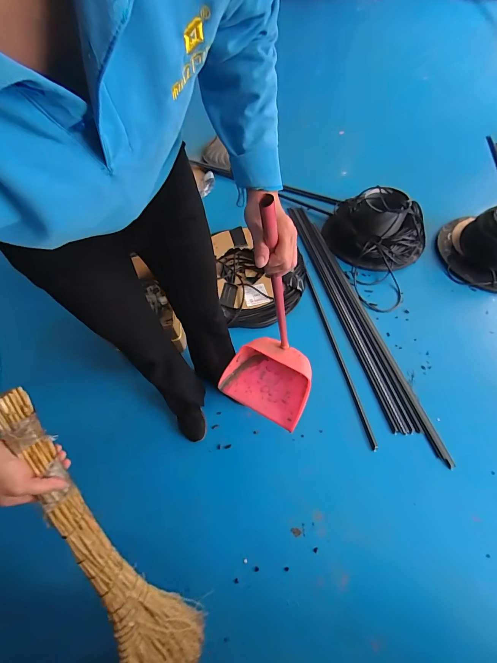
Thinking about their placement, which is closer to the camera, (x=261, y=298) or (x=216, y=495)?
(x=216, y=495)

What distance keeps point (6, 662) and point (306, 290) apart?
1709mm

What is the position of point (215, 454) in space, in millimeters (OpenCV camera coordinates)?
(-114, 426, 1055)

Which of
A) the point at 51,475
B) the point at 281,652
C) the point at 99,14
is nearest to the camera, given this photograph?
the point at 99,14

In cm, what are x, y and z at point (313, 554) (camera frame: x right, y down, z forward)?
(19.0, 65.5, 89.4)

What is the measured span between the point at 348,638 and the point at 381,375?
30.42 inches

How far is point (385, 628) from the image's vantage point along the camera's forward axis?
0.809 m

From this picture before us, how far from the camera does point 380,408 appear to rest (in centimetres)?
109.9

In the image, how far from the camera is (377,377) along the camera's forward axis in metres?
1.160

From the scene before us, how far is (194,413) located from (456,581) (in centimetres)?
91.1

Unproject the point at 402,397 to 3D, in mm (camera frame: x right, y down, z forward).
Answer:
(566, 242, 1115)

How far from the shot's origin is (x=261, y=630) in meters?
0.805

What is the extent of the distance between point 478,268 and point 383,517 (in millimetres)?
1085

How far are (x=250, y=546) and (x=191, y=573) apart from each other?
0.593 ft

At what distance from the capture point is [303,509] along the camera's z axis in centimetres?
95.8

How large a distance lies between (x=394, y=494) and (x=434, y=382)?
0.436 meters

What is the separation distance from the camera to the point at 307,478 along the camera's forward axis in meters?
1.002

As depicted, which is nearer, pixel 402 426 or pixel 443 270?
pixel 402 426

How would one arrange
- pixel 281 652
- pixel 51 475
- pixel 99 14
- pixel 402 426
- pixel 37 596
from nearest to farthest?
pixel 99 14
pixel 51 475
pixel 281 652
pixel 402 426
pixel 37 596

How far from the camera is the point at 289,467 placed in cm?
102.7

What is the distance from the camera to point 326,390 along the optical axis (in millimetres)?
1140

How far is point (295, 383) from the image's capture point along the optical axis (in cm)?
94.7

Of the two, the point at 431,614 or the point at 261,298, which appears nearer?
the point at 431,614
